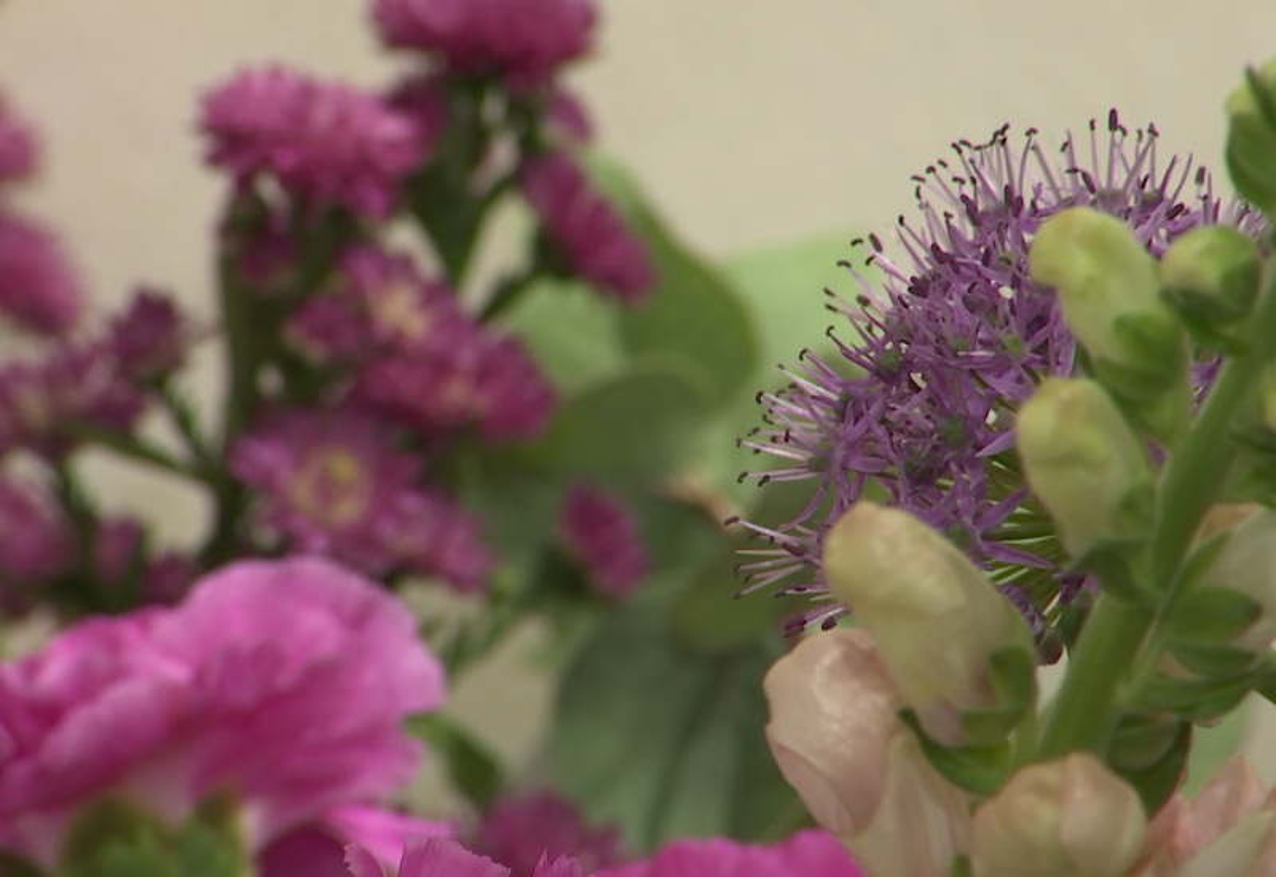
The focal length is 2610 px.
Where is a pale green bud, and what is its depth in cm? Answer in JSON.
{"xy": [925, 614], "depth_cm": 21.9}
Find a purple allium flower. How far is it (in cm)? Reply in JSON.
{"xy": [962, 356], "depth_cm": 23.7}
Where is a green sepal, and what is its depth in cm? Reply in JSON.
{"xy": [1195, 696], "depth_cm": 21.7}
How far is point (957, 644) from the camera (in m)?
0.221
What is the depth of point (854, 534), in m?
0.217
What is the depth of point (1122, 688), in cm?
22.0
